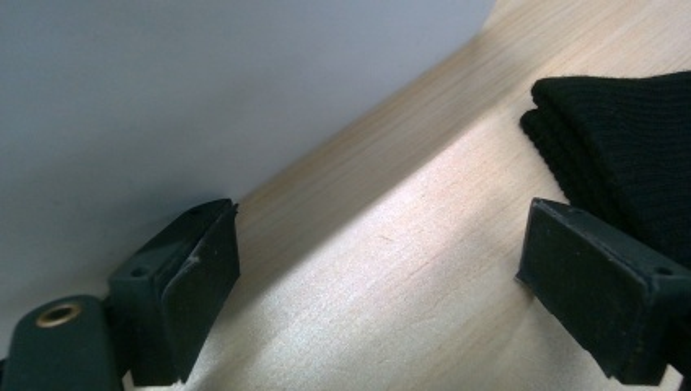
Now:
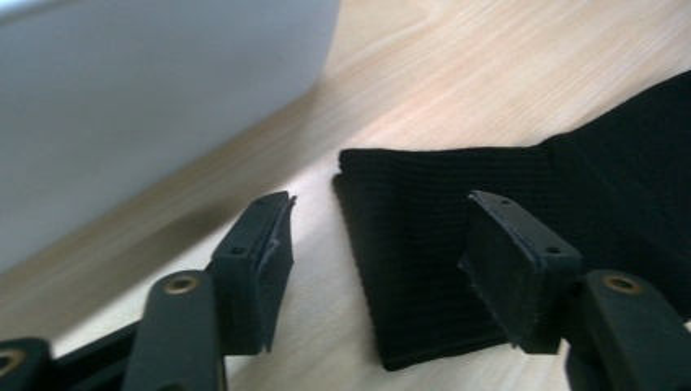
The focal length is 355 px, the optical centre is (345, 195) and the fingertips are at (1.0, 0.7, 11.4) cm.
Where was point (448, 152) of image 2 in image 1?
[656, 79]
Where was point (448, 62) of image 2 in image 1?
[612, 2]
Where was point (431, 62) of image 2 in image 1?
[593, 3]
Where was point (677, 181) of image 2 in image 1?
out of view
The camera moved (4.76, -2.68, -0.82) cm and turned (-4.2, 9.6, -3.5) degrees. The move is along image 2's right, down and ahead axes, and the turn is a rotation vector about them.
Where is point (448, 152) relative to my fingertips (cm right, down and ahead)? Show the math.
Match in image 1: (656, 79)
Lens distortion: small
Corrected for the turn = (656, 79) rotated by (4.2, -9.6, 3.5) degrees = (575, 81)
Disparity in x = 575 − 448 = 127 px
Pixels from centre = 575 − 345 = 230 px
Depth = (focal length × move right − pixels from centre × move ahead) / disparity = (355 × 4.76 − 230 × (-0.82)) / 127 = (1689.8 − (-188.6)) / 127 = 1878.4 / 127 = 14.8 cm
Right of the camera = (x − centre x) × depth / focal length = (448 − 345) × 14.8 / 355 = 4.3 cm
Down from the camera = (y − centre y) × depth / focal length = (152 − 195) × 14.8 / 355 = -1.8 cm
From the fingertips = (right, down, depth) − fingertips = (4.3, -1.8, 14.8) − (1.0, 0.7, 11.4) = (3.3, -2.5, 3.4) cm
Is that point where the fingertips would close? no
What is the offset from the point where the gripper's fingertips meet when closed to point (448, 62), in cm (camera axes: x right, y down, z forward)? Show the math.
Match in image 1: (612, 2)
Lens distortion: small
Corrected for the turn = (612, 2) rotated by (4.2, -9.6, 3.5) degrees = (547, 4)
Disparity in x = 547 − 448 = 99 px
Pixels from centre = 547 − 345 = 202 px
Depth = (focal length × move right − pixels from centre × move ahead) / disparity = (355 × 4.76 − 202 × (-0.82)) / 99 = (1689.8 − (-165.64)) / 99 = 1855.44 / 99 = 18.7 cm
Right of the camera = (x − centre x) × depth / focal length = (448 − 345) × 18.7 / 355 = 5.4 cm
Down from the camera = (y − centre y) × depth / focal length = (62 − 195) × 18.7 / 355 = -7.0 cm
From the fingertips = (right, down, depth) − fingertips = (5.4, -7.0, 18.7) − (1.0, 0.7, 11.4) = (4.4, -7.7, 7.3) cm
Is that point where the fingertips would close? no
